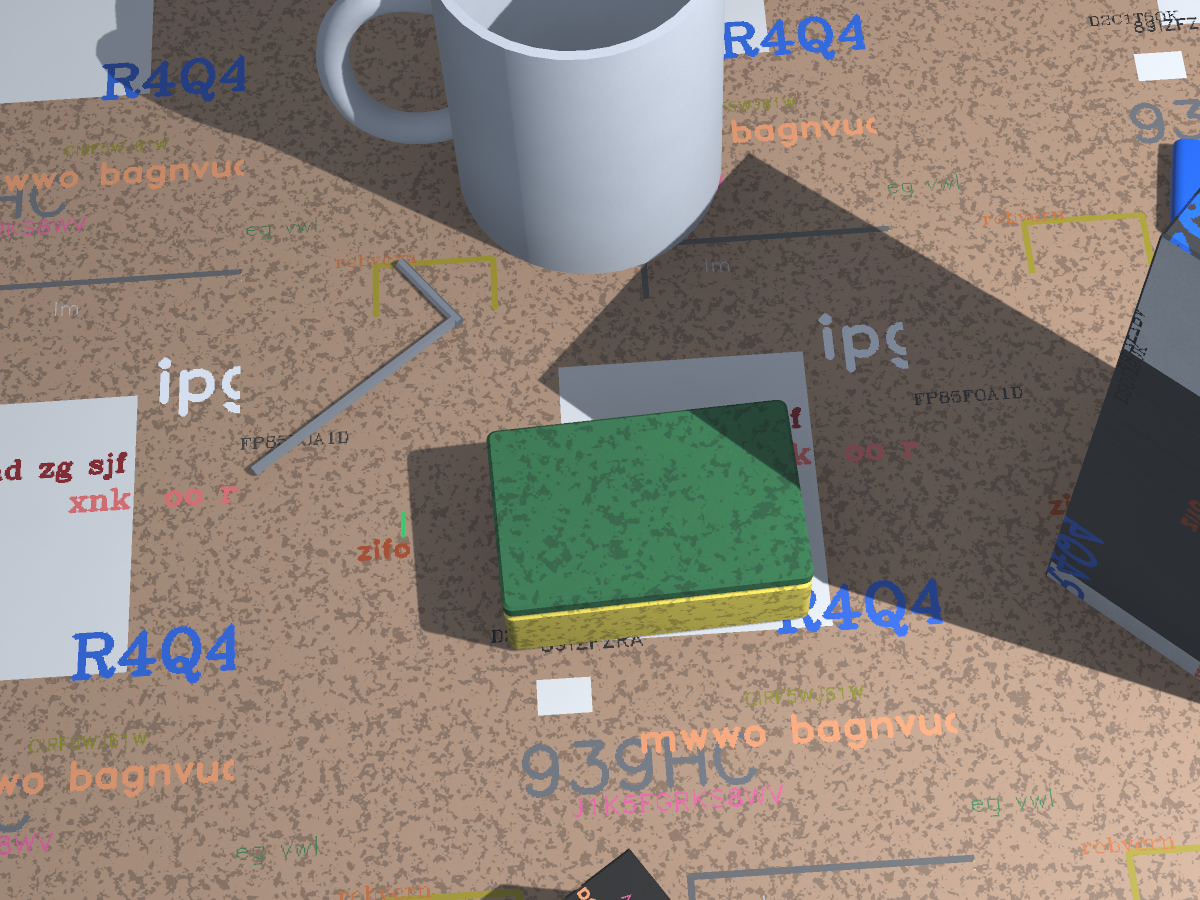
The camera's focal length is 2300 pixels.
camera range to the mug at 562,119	25.4 inches.
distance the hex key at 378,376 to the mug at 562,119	4.2 inches.
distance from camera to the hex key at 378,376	27.6 inches.
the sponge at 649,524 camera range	25.4 inches.
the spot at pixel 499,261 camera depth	28.4 inches.
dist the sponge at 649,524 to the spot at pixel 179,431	6.1 inches.
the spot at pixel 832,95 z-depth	29.4 inches.
